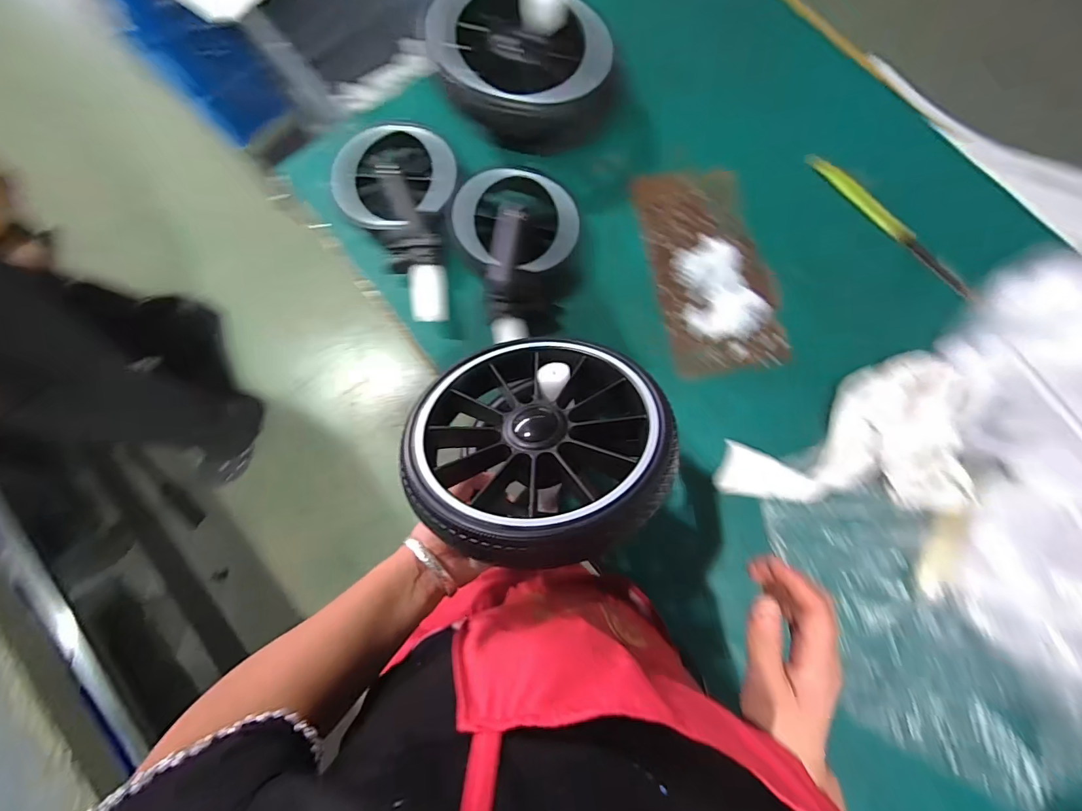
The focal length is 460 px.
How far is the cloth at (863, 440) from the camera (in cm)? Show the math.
Endpoints: (714, 475), (974, 495)
Real size ≈ 32.3 cm
Apparent size = √((974 - 714)² + (495 - 475)²) = 261 px
Depth = focal length · real size / apparent size = 460 · 32.3 / 261 = 56.9 cm
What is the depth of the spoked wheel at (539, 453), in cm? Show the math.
Endpoints: (400, 453), (678, 453)
Real size ≈ 23.7 cm
Apparent size = 678 - 400 = 278 px
Depth = focal length · real size / apparent size = 460 · 23.7 / 278 = 39.2 cm
